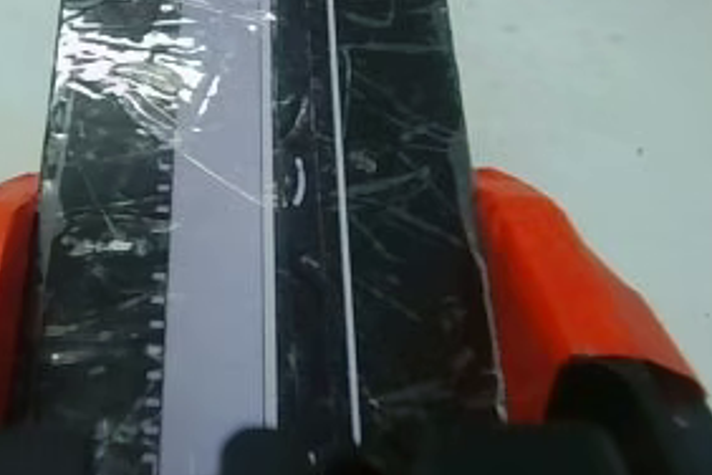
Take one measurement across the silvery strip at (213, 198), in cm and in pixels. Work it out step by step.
Real size: about 1.5 cm
Edges: (172, 197), (273, 201)
Size in the image = sqrt((273 - 172)^2 + (201 - 197)^2) = 101 px
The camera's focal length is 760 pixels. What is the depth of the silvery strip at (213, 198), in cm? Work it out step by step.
Distance from the camera = focal length * real size / size in the image = 760 * 1.5 / 101 = 11.3 cm
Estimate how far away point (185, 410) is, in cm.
9.7
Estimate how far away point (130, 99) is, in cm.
11.9
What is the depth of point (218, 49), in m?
0.12
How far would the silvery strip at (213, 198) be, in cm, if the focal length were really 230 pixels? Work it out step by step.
Distance from the camera = focal length * real size / size in the image = 230 * 1.5 / 101 = 3.4 cm
